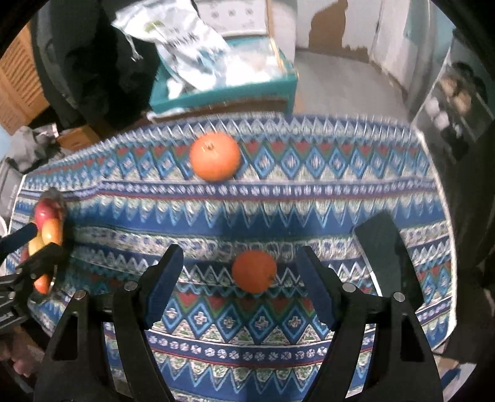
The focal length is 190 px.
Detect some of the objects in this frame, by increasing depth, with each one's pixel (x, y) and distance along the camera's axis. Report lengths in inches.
orange fruit: [254, 271]; 6.8 in
black smartphone: [381, 245]; 7.5 in
orange fruit: [214, 156]; 8.4 in
white plastic bag: [258, 60]; 14.3 in
teal plastic bin: [284, 87]; 14.7 in

